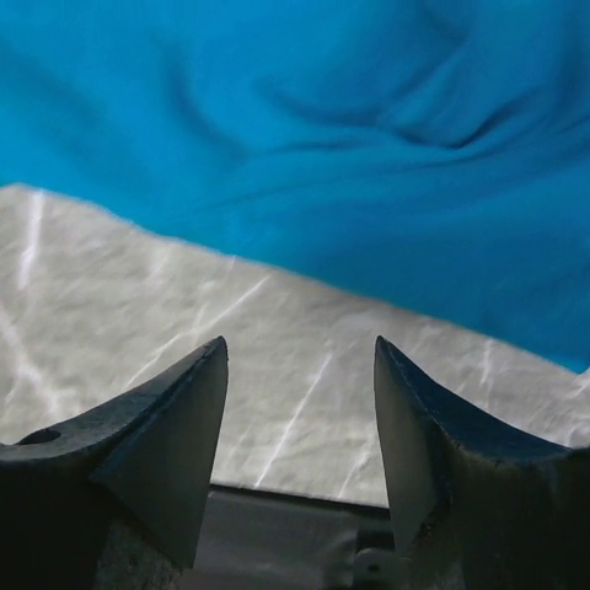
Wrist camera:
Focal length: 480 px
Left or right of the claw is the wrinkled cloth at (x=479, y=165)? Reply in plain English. Going by the photo, right.
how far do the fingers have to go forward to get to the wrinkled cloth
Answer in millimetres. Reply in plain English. About 44 mm.
